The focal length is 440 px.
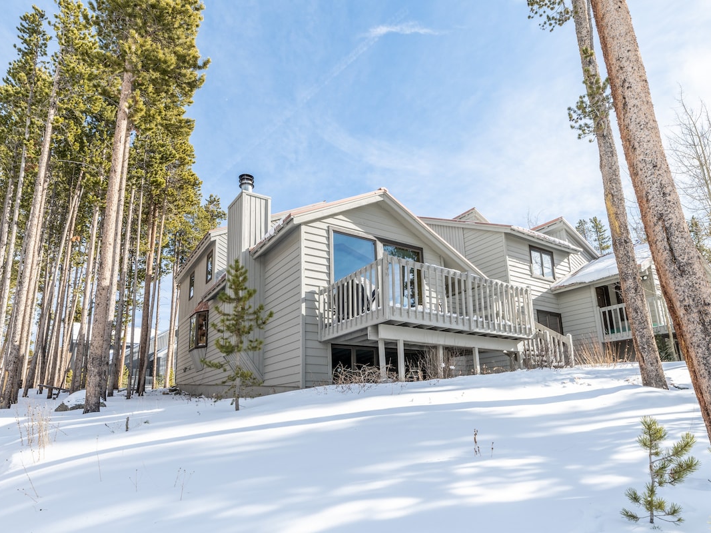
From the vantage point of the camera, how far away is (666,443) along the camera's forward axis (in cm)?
416

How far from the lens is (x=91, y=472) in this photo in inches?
160

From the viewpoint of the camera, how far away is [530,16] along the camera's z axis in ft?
33.2

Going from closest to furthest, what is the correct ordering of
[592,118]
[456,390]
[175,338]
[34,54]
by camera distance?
[456,390] < [592,118] < [34,54] < [175,338]

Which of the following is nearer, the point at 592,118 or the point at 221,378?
the point at 592,118

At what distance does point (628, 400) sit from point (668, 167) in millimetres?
2930

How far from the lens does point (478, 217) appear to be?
69.5 feet

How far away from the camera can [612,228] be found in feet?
25.0

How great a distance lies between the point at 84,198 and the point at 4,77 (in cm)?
579

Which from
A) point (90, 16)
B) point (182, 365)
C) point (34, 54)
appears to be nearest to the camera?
point (90, 16)

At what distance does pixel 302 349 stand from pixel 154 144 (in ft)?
43.3

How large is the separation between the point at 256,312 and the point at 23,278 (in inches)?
352

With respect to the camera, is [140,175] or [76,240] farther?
[76,240]

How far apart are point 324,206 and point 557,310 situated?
11.8 metres

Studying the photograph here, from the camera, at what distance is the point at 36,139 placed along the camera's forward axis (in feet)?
53.6

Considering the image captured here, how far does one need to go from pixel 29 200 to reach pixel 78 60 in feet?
29.3

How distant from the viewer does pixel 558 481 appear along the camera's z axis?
11.2ft

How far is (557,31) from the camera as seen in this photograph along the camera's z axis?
9.98 meters

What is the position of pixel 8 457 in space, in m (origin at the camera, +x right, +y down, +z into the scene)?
(-4.30, 2.37, 5.33)

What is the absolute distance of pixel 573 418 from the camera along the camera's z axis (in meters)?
4.82

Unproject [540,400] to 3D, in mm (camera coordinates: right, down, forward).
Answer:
(2292, 1668, 5589)

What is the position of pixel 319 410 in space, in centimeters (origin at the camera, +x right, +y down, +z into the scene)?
(-47, 186, 568)

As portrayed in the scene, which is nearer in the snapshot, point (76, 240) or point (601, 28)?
point (601, 28)
